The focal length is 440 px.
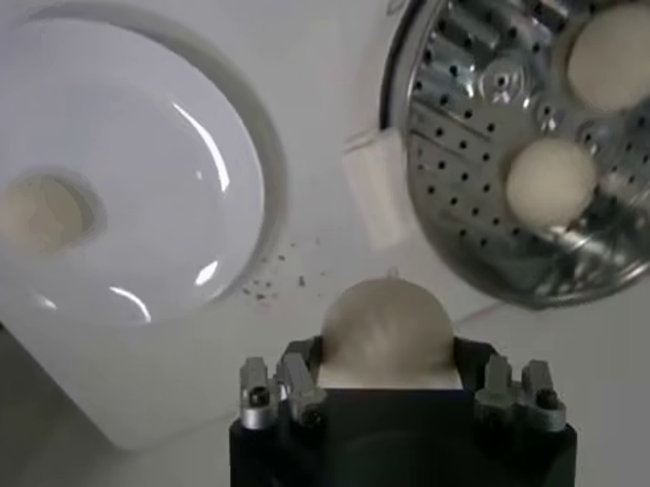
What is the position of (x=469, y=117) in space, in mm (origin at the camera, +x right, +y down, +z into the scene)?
(119, -104, 351)

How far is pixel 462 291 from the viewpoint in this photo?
585mm

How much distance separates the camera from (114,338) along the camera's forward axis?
0.548m

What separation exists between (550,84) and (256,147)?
0.960 ft

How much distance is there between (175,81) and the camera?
0.436 m

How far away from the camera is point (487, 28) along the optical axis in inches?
12.75

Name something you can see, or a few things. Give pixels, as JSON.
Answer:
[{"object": "cream-white baozi", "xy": [385, 330]}]

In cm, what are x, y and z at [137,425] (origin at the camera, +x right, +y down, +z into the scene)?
(-24.7, 24.1, 60.0)

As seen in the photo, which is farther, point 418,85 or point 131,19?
point 131,19

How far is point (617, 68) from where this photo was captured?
0.306 meters

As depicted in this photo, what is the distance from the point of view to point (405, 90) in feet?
1.082

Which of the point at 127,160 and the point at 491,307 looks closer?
the point at 127,160

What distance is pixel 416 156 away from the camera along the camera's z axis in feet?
1.183

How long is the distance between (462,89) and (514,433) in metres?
0.280

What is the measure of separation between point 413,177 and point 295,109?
0.558ft

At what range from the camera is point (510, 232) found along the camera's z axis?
1.301 feet

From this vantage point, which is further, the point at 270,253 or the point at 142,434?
the point at 142,434

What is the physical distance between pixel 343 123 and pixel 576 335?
0.380 meters
